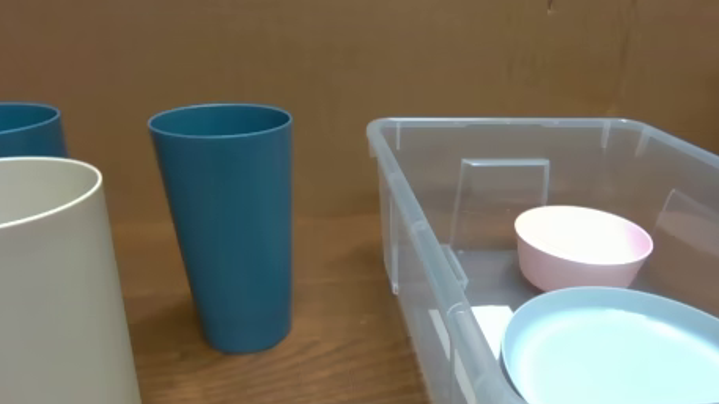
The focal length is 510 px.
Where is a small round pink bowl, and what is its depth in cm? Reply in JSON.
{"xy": [581, 241], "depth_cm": 47.3}
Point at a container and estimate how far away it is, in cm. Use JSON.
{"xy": [469, 170], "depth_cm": 49.1}
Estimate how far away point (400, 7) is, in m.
0.516
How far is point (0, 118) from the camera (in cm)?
32.7
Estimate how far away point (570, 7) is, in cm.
54.3
